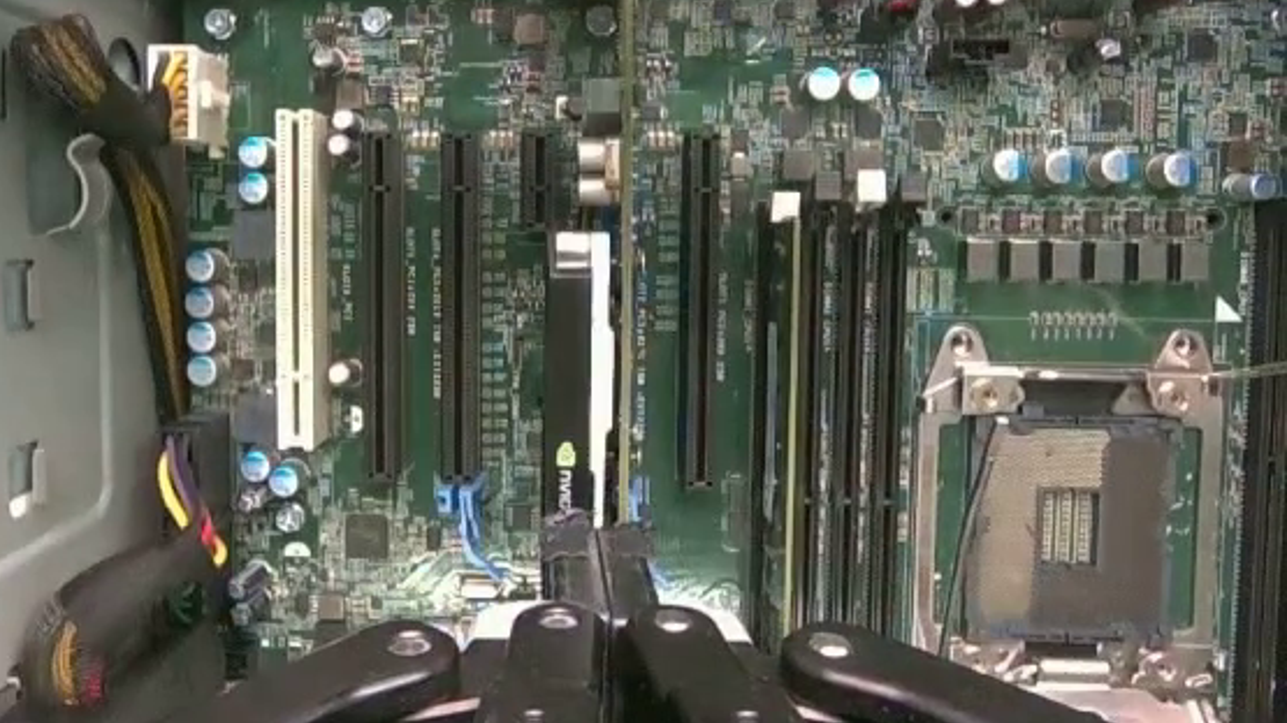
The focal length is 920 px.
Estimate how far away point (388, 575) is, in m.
0.24
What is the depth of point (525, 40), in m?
0.23
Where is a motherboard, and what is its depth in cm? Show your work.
Position in the image: (784, 272)
Opposite edges: (191, 331), (1260, 314)
Span in pixels = √((1260 − 191)² + (331 − 314)²) = 1069 px
Real span ≈ 27.3 cm
Distance = focal length × real span ÷ span in pixels = 920 × 27.3 ÷ 1069 = 23.5 cm
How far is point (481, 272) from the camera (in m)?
0.24
